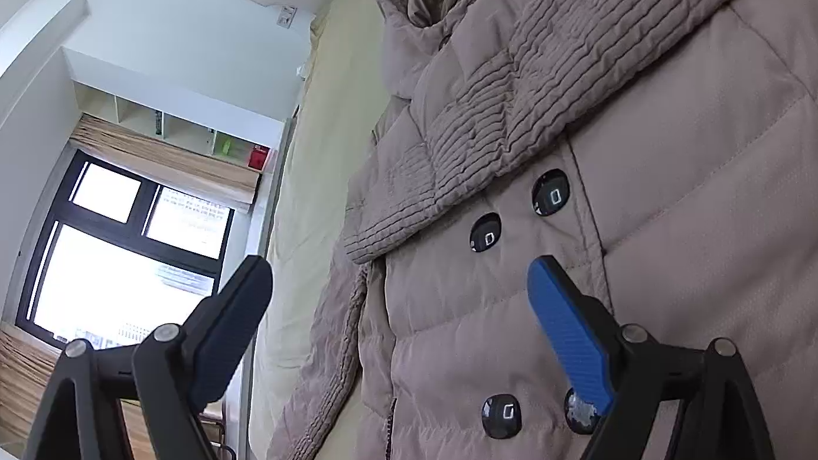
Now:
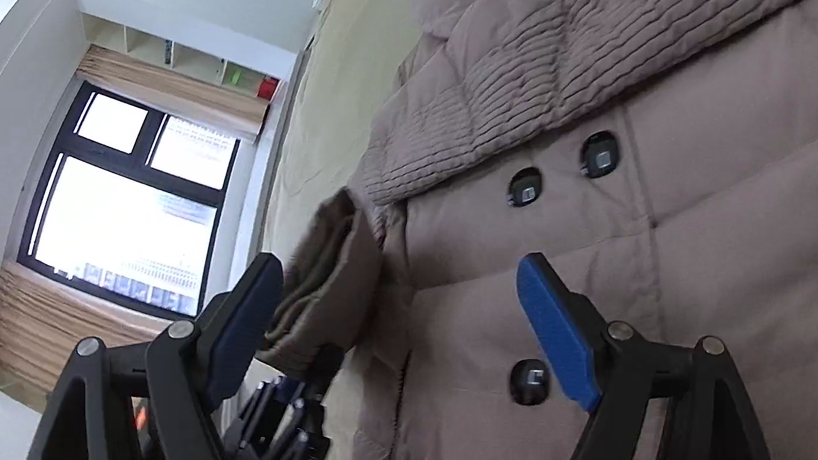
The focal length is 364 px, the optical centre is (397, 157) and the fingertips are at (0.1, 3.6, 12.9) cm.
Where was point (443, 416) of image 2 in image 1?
[428, 457]
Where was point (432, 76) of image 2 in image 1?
[398, 136]
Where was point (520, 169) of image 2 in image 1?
[480, 216]
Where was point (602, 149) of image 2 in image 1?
[553, 186]
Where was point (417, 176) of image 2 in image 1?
[389, 232]
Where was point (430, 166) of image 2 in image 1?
[399, 222]
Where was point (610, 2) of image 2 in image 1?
[549, 44]
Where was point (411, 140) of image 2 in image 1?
[382, 199]
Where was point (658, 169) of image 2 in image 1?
[603, 198]
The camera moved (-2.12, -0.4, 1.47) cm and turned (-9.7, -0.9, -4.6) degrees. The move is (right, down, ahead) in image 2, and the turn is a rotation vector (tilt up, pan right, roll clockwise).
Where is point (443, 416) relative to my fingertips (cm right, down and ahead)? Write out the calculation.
In image 1: (428, 457)
Lens distortion: too large to triangulate
Depth by eye: about 19.0 cm
Right of the camera: about 3.0 cm
Down from the camera: about 16.7 cm
From the fingertips = (right, down, depth) - fingertips = (3.0, 16.7, 19.0) - (0.1, 3.6, 12.9) = (2.9, 13.1, 6.1) cm
Between the fingers? no
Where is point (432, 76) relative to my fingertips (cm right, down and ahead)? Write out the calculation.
In image 1: (398, 136)
Lens distortion: small
With the camera's turn undone = (398, 136) rotated by (9.7, 0.9, 4.6) degrees = (408, 73)
Parallax in x = 408 - 432 = -24 px
Pixels from centre = 408 - 397 = 11 px
Depth = (focal length * move right - pixels from centre * move ahead) / parallax = (364 * (-2.12) - 11 * 1.47) / (-24) = (-771.68 - 16.17) / (-24) = -787.85 / (-24) = 32.8 cm
Right of the camera: about 3.2 cm
Down from the camera: about -7.5 cm
From the fingertips = (right, down, depth) - fingertips = (3.2, -7.5, 32.8) - (0.1, 3.6, 12.9) = (3.1, -11.1, 19.9) cm
Between the fingers? no
